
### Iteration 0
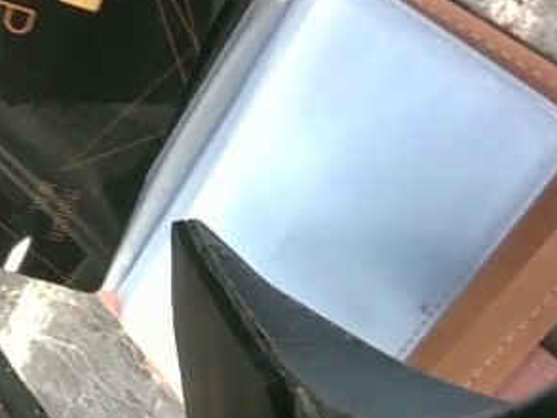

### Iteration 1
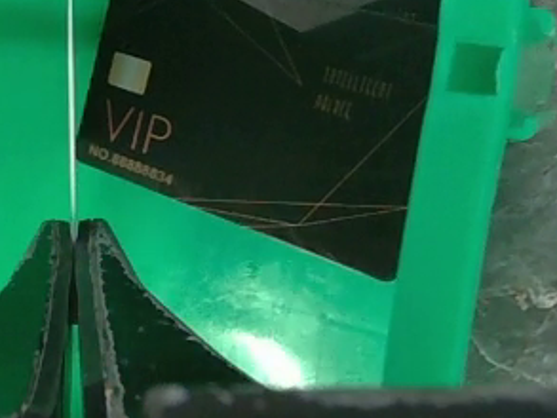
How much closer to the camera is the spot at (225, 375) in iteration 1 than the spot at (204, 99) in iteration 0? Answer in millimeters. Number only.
96
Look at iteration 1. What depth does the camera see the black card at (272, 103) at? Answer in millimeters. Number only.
193

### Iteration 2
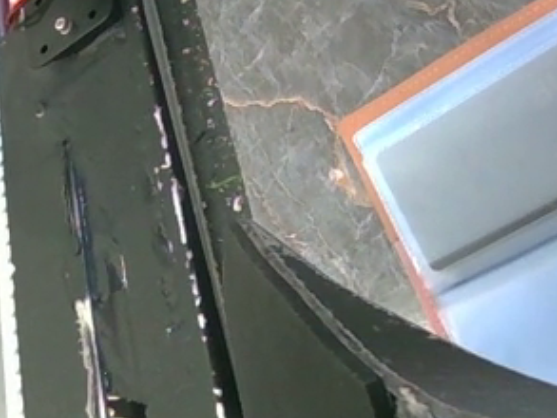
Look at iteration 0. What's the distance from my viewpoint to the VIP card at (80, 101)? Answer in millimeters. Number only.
172

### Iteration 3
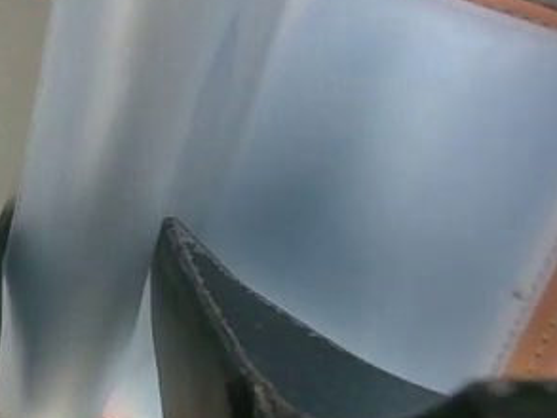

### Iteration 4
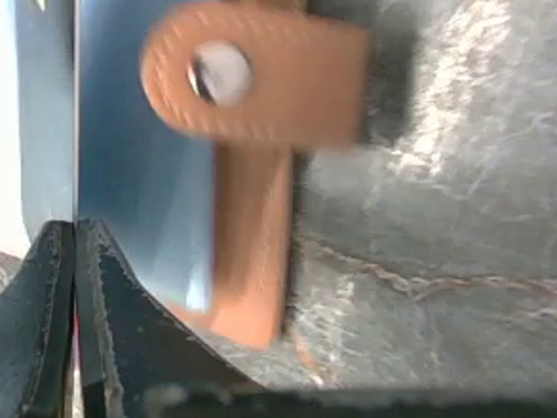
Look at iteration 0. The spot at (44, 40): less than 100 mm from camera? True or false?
false
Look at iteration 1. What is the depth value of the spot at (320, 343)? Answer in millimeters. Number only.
211

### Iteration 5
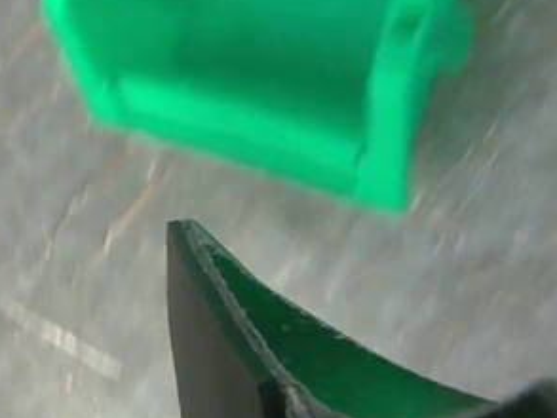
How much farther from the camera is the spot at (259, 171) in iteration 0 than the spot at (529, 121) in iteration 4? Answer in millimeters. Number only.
29
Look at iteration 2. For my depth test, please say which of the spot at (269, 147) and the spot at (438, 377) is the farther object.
spot at (269, 147)
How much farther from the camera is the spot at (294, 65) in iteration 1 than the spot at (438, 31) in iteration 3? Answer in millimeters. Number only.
48
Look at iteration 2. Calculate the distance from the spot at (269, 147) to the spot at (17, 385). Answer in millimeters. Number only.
179
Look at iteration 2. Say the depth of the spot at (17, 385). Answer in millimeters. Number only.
415
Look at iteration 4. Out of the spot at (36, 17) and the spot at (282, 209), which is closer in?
spot at (36, 17)
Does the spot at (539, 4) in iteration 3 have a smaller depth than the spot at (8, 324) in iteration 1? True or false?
false
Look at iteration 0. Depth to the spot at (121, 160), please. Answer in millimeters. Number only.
182
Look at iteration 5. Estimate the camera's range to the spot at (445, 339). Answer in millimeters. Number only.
305
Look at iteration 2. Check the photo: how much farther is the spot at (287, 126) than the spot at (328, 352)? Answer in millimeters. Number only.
290
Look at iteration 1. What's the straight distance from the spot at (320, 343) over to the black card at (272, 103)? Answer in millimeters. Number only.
61
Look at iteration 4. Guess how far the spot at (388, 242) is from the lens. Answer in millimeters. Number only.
158
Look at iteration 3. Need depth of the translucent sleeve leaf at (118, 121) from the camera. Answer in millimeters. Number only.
133
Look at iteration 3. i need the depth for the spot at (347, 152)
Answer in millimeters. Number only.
145
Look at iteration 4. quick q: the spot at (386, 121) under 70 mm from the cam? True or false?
false
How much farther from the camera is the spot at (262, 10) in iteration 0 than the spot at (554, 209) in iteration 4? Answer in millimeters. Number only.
26
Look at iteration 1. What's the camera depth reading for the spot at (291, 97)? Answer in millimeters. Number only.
191
